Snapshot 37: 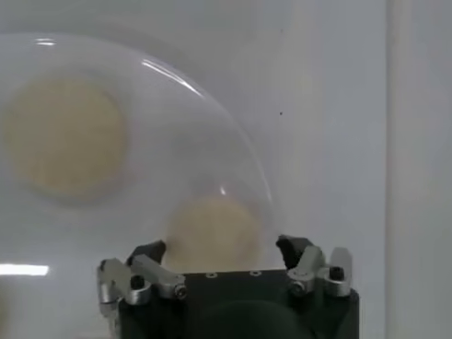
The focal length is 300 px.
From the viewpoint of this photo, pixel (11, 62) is 20 cm away.
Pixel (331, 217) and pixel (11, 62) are 32 cm apart.
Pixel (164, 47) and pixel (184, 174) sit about 12 cm from each other.
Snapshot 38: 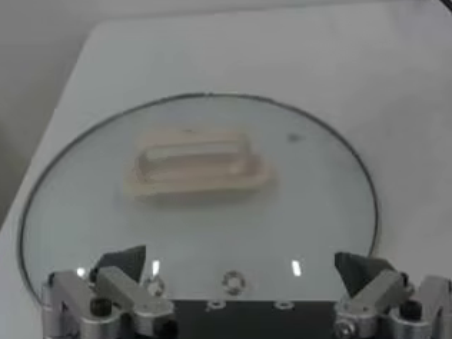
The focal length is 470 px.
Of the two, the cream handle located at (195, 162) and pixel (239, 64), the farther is pixel (239, 64).
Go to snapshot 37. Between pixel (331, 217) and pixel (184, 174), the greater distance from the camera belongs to pixel (331, 217).
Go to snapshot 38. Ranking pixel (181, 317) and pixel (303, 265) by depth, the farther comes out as pixel (303, 265).
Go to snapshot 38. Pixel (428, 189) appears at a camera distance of 37 cm.
